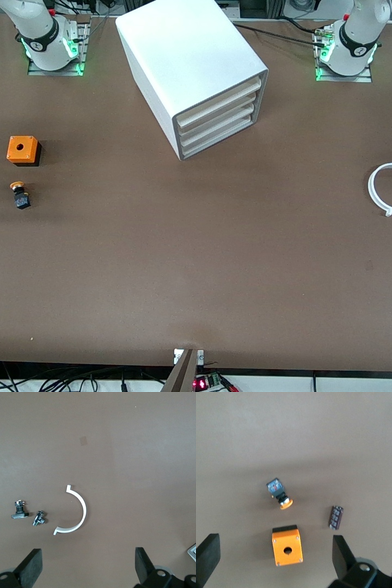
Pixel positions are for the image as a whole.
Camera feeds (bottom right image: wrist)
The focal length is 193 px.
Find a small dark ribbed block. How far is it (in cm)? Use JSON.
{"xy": [336, 517], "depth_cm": 53.4}
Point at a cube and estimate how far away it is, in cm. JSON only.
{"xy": [288, 546], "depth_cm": 49.6}
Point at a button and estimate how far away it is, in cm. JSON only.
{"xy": [278, 493], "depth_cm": 51.5}
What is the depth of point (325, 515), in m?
0.556
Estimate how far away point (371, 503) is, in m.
0.563
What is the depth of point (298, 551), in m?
0.502
